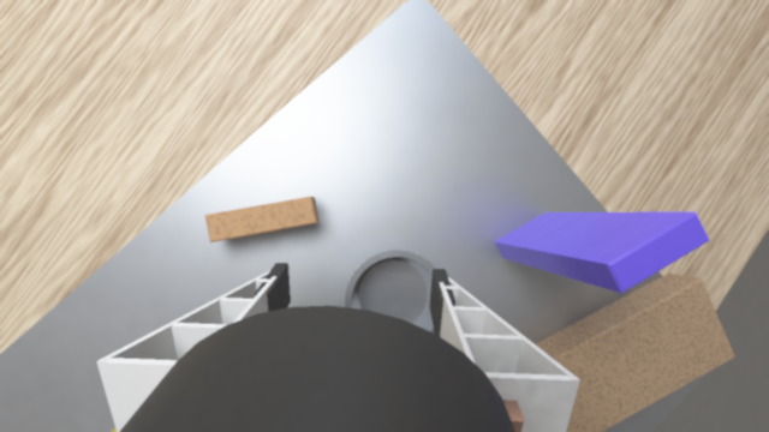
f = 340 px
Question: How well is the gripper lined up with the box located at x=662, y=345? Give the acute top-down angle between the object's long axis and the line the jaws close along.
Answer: 28 deg

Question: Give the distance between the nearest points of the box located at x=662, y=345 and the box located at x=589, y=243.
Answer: 2.3 inches

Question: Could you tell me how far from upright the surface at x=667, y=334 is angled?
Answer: 90 deg

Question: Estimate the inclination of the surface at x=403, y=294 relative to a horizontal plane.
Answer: 0 deg

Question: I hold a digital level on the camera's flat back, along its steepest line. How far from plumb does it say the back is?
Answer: 85 deg

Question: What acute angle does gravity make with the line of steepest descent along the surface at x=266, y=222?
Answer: 90 deg

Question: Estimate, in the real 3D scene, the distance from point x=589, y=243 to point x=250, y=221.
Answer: 6.4 inches

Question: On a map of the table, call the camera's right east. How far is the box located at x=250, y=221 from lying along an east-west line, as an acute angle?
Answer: 10 deg

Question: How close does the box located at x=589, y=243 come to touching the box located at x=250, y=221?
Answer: 4.3 inches

